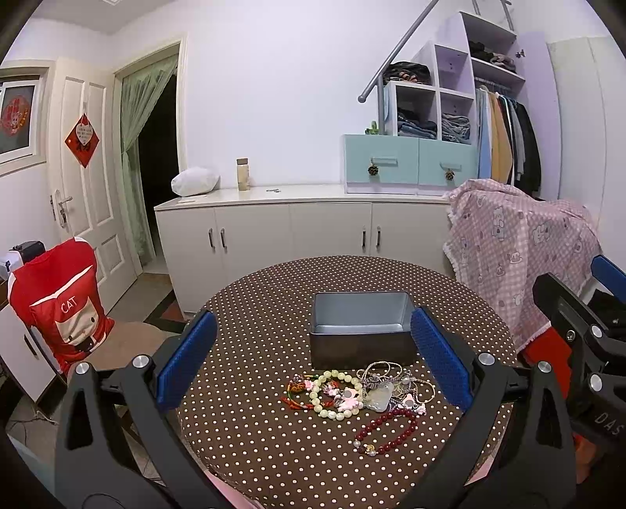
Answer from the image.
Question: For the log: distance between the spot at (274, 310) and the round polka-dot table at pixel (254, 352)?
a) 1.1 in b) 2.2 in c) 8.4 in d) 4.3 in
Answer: d

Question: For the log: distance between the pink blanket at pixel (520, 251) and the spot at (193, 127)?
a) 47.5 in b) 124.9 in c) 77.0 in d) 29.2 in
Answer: c

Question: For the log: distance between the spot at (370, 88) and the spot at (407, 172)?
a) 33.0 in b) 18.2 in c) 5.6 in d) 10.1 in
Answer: b

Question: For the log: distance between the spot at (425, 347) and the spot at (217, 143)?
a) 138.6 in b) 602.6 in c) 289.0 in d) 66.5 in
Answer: d

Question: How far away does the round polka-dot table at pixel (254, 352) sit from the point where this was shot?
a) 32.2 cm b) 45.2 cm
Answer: a

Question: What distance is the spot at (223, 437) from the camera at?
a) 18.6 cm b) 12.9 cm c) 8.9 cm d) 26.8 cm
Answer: a

